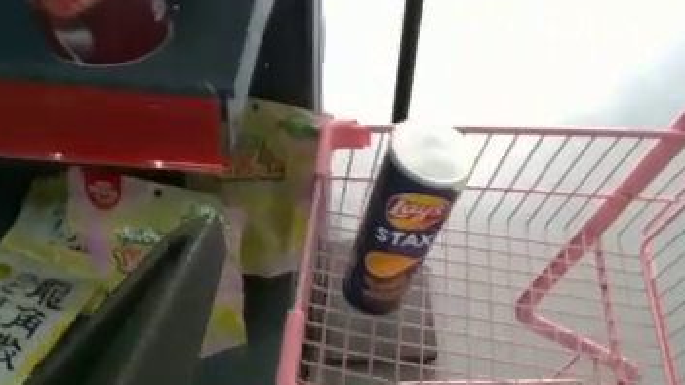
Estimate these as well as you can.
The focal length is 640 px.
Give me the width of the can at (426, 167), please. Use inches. 2.5 in
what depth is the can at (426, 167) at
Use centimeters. 48.4 cm
